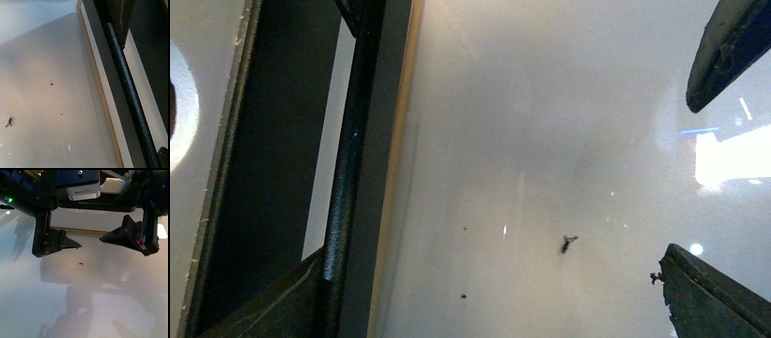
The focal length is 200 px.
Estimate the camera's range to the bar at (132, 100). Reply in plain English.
Its depth is about 9 cm.
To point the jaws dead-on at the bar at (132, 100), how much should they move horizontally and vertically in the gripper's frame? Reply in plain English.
Roughly 3 cm right and 3 cm up.
